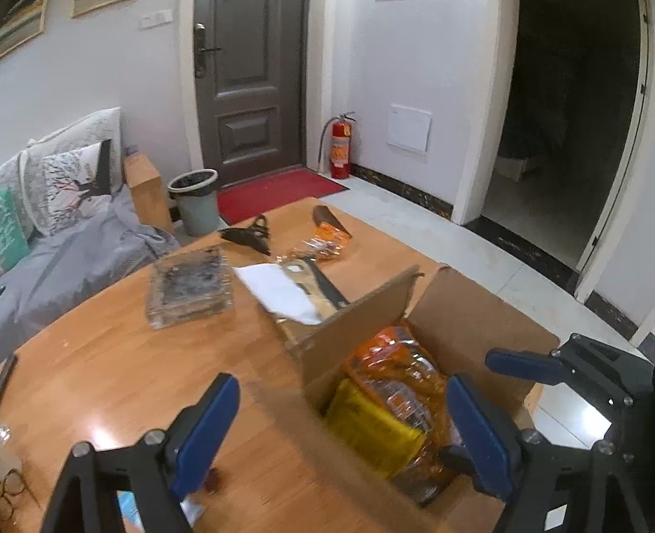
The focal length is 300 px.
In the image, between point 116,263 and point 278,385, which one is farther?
point 116,263

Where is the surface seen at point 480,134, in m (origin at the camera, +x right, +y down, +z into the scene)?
(0.802, -0.732, 1.315)

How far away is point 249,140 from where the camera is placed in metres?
1.966

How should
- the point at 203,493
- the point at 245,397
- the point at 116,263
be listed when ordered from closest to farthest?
the point at 203,493, the point at 245,397, the point at 116,263

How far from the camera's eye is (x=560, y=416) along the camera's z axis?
0.668 metres

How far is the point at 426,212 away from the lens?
176.4cm

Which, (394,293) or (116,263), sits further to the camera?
(116,263)

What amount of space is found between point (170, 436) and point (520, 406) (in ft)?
0.897

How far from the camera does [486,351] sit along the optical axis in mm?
237

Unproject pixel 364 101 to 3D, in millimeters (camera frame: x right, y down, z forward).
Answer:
(241, -1169, 1830)

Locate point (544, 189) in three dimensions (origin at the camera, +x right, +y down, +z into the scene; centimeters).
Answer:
(218.6, -85.6, 232.5)

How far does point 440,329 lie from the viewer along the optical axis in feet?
0.879

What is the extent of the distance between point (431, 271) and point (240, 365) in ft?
1.251

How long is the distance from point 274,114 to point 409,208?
1.220 metres

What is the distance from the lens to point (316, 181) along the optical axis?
2140 millimetres

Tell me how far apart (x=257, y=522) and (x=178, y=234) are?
160.0 centimetres

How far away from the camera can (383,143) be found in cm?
187.4

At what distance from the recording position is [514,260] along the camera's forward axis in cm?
138.0

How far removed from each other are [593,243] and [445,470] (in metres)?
1.758

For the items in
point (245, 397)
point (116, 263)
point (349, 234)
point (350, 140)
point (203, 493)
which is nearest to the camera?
point (203, 493)

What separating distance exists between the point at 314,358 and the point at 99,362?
398 mm

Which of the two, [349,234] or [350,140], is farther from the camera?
[350,140]

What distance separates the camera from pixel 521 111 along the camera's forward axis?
1.821 metres
